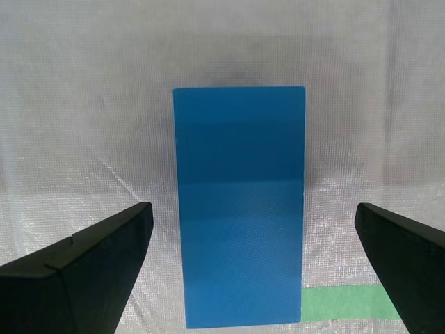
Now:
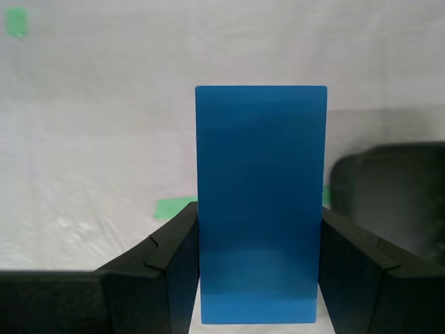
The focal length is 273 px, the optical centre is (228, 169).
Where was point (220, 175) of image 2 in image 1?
moved
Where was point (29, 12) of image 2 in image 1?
out of view
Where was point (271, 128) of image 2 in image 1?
moved
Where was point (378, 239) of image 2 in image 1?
on the gripper
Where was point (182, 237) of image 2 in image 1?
on the gripper
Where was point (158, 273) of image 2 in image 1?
on the gripper
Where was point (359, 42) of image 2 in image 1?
out of view
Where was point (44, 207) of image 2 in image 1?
hidden
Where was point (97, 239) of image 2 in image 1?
out of view
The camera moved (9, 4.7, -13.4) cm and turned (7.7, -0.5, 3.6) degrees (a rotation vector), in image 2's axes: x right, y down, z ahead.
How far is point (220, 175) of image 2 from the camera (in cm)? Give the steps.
In image 1: it moved, so can't triangulate
Depth ≈ 8.6 cm
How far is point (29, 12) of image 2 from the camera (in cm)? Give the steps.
In image 1: out of view, so can't triangulate
Depth ≈ 25.2 cm
